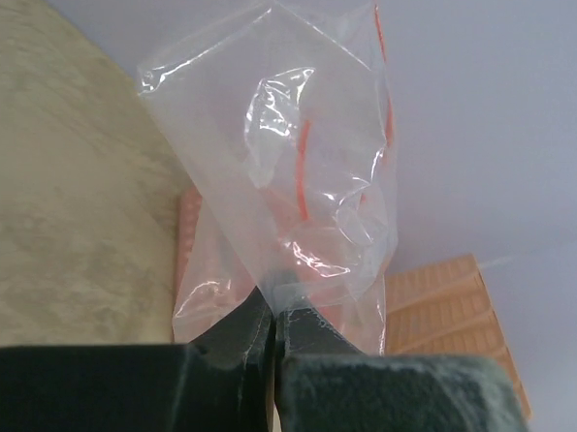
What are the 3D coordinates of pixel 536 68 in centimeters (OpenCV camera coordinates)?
(32.1, -19.1, 47.0)

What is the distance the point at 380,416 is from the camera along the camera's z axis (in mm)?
29

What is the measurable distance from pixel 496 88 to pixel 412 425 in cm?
57.4

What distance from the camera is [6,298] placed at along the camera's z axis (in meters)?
0.258

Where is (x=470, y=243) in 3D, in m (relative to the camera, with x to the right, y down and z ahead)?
(0.418, 0.063, 0.848)

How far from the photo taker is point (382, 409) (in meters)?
0.030

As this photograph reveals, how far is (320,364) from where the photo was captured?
32 mm

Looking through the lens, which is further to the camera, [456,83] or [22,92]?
[456,83]

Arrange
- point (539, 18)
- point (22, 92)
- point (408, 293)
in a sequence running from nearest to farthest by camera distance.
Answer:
point (22, 92)
point (539, 18)
point (408, 293)

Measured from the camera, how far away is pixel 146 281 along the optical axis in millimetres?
367

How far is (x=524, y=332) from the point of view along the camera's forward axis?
821mm

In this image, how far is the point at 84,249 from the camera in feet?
1.051

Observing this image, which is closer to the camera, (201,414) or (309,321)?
(201,414)

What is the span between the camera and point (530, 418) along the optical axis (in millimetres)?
740

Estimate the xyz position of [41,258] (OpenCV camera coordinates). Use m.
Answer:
(-0.186, 0.032, 0.287)

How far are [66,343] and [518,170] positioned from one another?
69.3 centimetres

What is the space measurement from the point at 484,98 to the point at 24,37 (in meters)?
0.533

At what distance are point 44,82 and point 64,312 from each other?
204 mm

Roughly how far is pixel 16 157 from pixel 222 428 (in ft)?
1.065

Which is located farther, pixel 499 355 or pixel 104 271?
pixel 499 355

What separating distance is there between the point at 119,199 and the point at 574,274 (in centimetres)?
93.6

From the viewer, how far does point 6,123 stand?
0.297m

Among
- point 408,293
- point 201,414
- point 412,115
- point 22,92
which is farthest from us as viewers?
point 408,293
